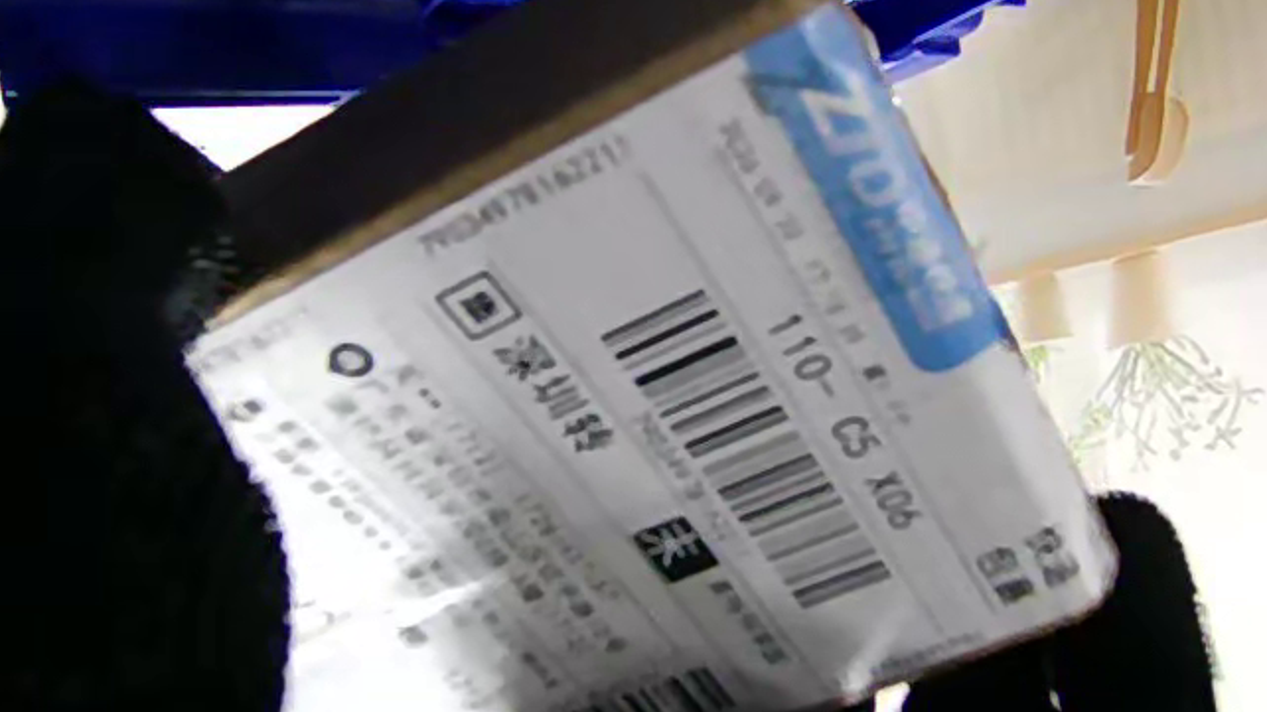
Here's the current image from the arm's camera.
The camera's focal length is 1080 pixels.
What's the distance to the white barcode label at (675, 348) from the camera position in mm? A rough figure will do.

96 millimetres

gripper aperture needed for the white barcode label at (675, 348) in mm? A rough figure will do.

10 millimetres

